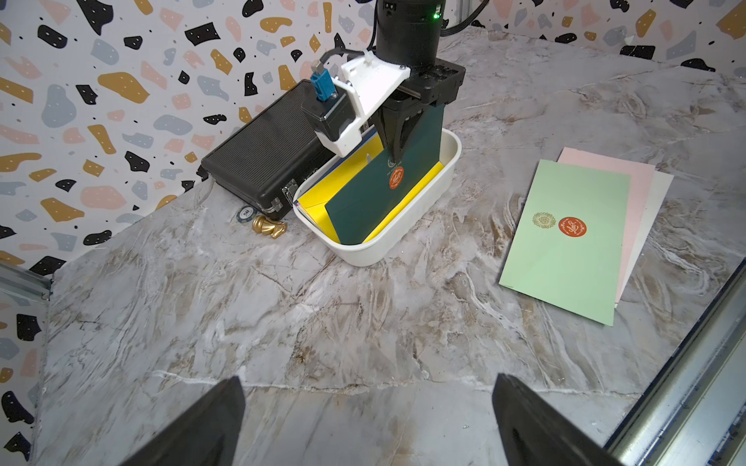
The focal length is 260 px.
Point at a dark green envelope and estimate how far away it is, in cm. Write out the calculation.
Pixel: (366, 199)
Edges: (336, 231), (442, 118)
Span in pixels = √((442 - 336)² + (231 - 118)²) = 155 px
Real span ≈ 19.8 cm
Distance from the camera = focal length · real span / span in pixels = 260 · 19.8 / 155 = 33.2 cm
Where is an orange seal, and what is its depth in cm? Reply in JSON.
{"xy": [571, 225], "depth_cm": 33.6}
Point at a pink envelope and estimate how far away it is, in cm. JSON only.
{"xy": [638, 170], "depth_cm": 36.2}
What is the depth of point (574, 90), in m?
0.484
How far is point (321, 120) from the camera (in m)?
0.201
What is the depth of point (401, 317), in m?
0.320
